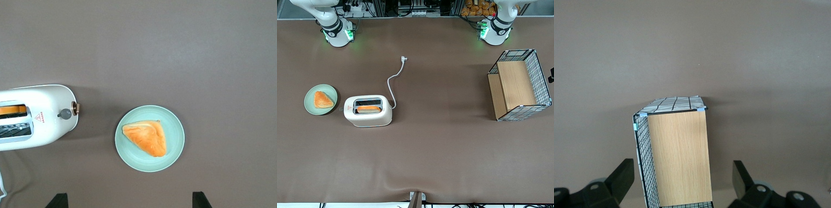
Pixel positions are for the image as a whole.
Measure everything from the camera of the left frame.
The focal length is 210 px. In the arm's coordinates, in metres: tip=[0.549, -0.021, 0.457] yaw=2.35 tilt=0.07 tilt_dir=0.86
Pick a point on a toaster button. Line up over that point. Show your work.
Toaster button: at (65, 113)
Where the gripper would land: (141, 106)
Gap right in the image: about -0.166 m
Gap up in the image: about 0.005 m (as if seen from straight overhead; perspective puts the point's pixel below the landing spot)
Image right, in the arm's axes = (cos(yaw), sin(yaw)) = (cos(2.35), sin(2.35)) = (-0.703, 0.711)
Image up, in the arm's axes = (-sin(yaw), cos(yaw)) = (-0.711, -0.703)
Move = gap right * image right + gap up * image up = -0.166 * (-0.703, 0.711) + 0.005 * (-0.711, -0.703) = (0.113, -0.122) m
Goal = tip + move = (0.549, -0.021) + (0.113, -0.122) = (0.662, -0.143) m
Distance to move = sqrt(0.113^2 + (-0.122)^2) = 0.166 m
Lined up to begin with (within 0.02 m)? 0.166 >= 0.02, so no
